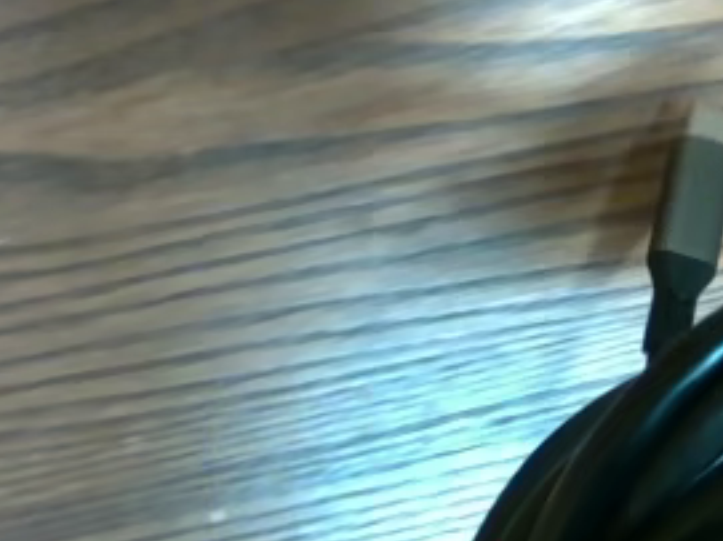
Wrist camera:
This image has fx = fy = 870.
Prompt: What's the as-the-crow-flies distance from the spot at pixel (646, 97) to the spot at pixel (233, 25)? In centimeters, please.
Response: Roughly 6.8 centimeters.

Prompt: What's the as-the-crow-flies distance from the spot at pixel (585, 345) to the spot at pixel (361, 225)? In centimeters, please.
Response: Roughly 4.9 centimeters.

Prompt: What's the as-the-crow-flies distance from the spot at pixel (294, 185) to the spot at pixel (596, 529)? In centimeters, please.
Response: Roughly 9.3 centimeters.

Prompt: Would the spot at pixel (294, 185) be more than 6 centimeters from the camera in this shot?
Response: Yep.

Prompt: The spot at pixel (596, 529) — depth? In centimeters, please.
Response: Roughly 7.4 centimeters.

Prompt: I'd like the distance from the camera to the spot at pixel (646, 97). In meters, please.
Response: Roughly 0.146 meters.

